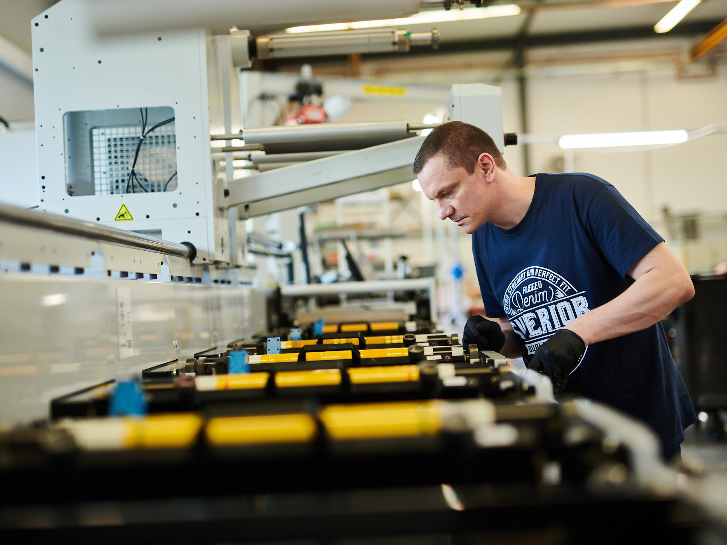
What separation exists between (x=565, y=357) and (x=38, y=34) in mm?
1663

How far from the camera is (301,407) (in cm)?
62

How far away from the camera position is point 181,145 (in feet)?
5.25

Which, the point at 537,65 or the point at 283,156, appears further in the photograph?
the point at 537,65

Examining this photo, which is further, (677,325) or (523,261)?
(677,325)

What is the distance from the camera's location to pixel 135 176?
1.68 m

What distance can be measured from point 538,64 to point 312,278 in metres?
6.24

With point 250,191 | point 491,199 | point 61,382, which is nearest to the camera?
point 61,382

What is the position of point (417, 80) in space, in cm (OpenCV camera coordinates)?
(80, -285, 818)

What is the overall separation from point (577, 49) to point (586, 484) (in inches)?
355

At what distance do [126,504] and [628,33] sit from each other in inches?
366

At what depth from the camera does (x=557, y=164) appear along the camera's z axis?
807 centimetres

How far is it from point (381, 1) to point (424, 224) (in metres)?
5.63

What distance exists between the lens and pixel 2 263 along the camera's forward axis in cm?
69

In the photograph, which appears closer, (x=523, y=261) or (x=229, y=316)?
(x=523, y=261)

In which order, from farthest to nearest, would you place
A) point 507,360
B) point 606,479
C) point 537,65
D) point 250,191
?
point 537,65, point 250,191, point 507,360, point 606,479

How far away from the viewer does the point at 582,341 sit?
115 cm

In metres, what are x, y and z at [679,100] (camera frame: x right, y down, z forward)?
(4.74, -2.58, 8.32)

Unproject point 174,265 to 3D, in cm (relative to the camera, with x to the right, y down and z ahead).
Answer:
(-48, -2, 140)

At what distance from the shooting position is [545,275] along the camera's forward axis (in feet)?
4.60

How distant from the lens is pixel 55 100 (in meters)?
1.58

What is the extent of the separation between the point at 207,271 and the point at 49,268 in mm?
879

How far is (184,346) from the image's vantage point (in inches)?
56.8
